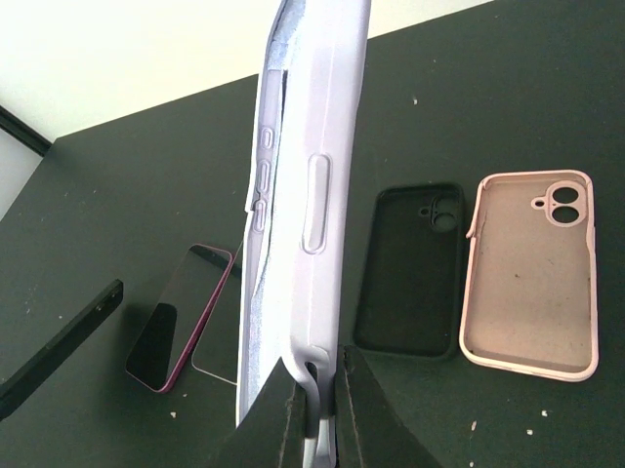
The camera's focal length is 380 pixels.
- To push the magenta-rimmed phone off the farther of the photo's left and right edges, which side of it do I poke, left or right?
= left
- On which side should I place a label so it sits over the magenta-rimmed phone, left or right?
= left
- If the black case at pixel (411, 292) swapped spots with whatever lies at the centre of the frame, would the centre item head left or right?
= right
